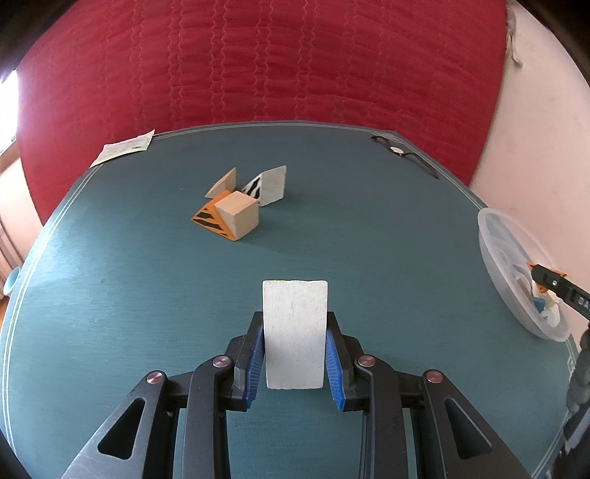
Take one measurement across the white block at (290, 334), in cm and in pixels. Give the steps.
Real span ~ 2.9 cm
Edges: (264, 334), (325, 334)
Span in the image = 325 - 264 = 61 px
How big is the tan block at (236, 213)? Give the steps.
Real span ~ 3.3 cm
Edges: (224, 222), (257, 200)
Span in the image = sqrt((257 - 224)**2 + (222 - 200)**2) = 40 px
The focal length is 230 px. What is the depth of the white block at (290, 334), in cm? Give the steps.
Distance from the camera = focal length * real span / span in the image = 230 * 2.9 / 61 = 10.9 cm
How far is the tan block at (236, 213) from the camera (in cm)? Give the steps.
Distance from the camera = focal length * real span / span in the image = 230 * 3.3 / 40 = 19.0 cm
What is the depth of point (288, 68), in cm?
39.0
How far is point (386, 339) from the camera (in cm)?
14.5
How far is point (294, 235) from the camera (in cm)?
20.7
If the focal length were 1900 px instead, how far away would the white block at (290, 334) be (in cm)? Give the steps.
Distance from the camera = focal length * real span / span in the image = 1900 * 2.9 / 61 = 90.3 cm
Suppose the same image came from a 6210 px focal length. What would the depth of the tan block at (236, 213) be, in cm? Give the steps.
Distance from the camera = focal length * real span / span in the image = 6210 * 3.3 / 40 = 512.3 cm
